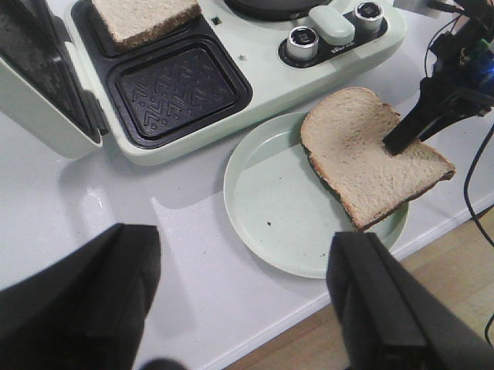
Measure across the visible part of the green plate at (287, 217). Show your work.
Real size ≈ 16.7 cm
Edges: (252, 130), (314, 278)
Size in pixels = sqrt((314 - 252)^2 + (278 - 130)^2) = 160 px
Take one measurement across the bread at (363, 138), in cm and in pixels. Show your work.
Real size ≈ 13.4 cm
Edges: (332, 94), (407, 201)
Size in pixels = sqrt((407 - 332)^2 + (201 - 94)^2) = 131 px
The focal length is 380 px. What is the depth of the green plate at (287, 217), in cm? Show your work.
Distance from the camera = focal length * real size / size in pixels = 380 * 16.7 / 160 = 39.7 cm
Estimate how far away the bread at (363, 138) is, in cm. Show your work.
Distance from the camera = focal length * real size / size in pixels = 380 * 13.4 / 131 = 38.9 cm
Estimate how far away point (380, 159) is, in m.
0.38
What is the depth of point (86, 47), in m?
0.43
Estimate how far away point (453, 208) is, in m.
0.39
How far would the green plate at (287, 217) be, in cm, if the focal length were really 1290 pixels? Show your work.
Distance from the camera = focal length * real size / size in pixels = 1290 * 16.7 / 160 = 134.6 cm
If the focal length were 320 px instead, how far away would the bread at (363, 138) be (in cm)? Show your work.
Distance from the camera = focal length * real size / size in pixels = 320 * 13.4 / 131 = 32.7 cm
